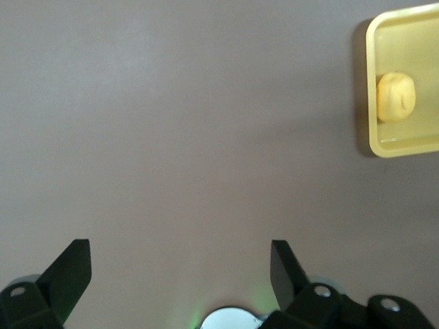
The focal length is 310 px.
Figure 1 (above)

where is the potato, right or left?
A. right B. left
A
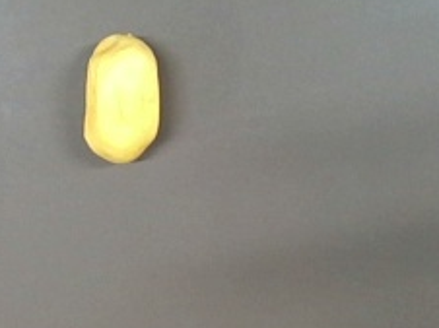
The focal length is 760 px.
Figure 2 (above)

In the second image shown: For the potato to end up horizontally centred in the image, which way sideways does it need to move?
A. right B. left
A
